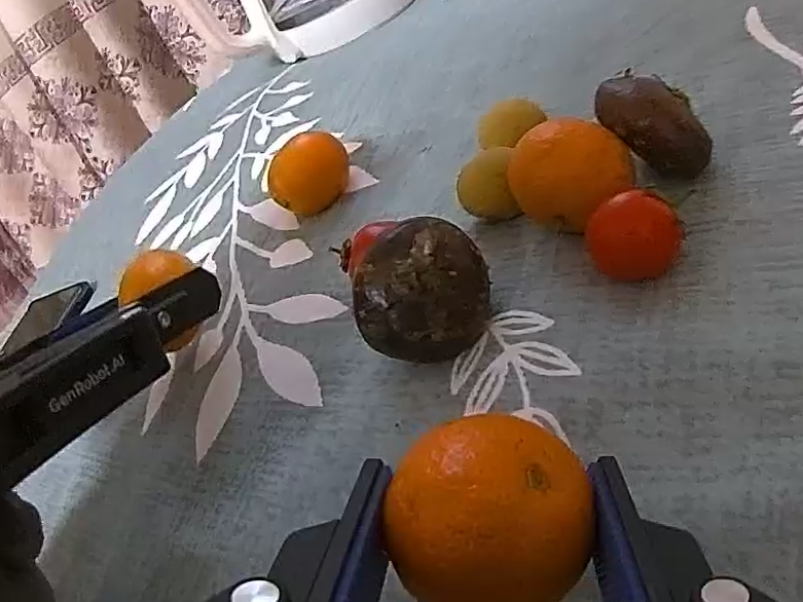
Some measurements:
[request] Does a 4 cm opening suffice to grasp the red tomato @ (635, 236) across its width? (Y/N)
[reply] Y
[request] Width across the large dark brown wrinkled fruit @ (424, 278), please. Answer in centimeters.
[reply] ~4.0 cm
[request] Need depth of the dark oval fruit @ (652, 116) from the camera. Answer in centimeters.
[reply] ~18.6 cm
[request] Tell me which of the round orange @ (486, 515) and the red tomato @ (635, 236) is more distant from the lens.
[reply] the red tomato
